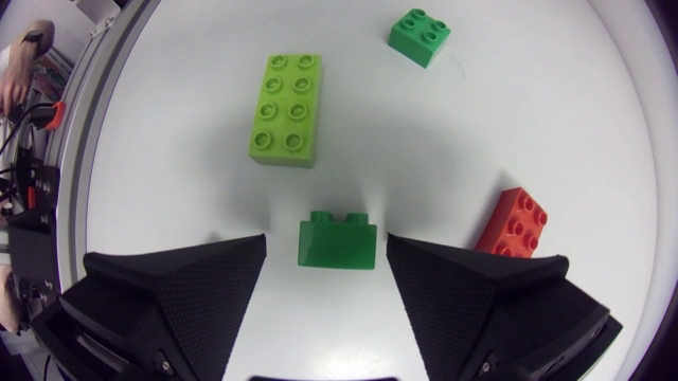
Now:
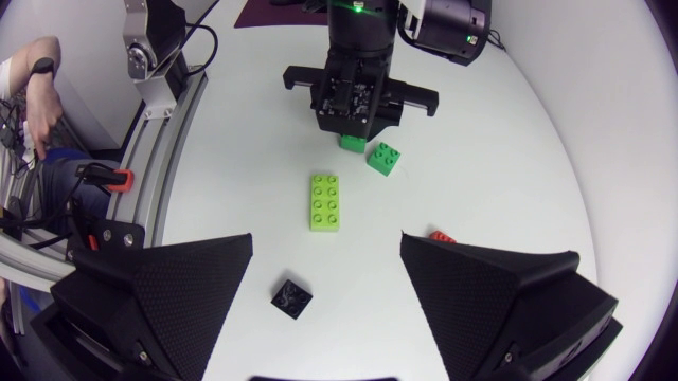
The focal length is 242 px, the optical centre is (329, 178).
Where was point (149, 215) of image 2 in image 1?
[67, 152]
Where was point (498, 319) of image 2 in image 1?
on the gripper
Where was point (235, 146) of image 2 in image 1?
[180, 40]
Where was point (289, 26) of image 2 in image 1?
out of view
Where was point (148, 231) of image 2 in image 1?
[65, 171]
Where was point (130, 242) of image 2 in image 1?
[47, 189]
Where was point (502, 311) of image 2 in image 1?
on the gripper
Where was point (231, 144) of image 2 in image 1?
[176, 39]
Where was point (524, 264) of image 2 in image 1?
on the gripper
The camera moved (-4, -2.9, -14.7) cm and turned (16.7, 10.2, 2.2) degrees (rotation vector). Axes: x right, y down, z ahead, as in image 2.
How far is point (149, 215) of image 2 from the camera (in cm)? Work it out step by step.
Match in image 1: (67, 152)
Lens distortion: too large to triangulate
Depth by eye ≈ 21.6 cm
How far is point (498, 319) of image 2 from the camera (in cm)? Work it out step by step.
Match in image 1: it moves with the camera, so can't triangulate
Depth by eye ≈ 4.1 cm
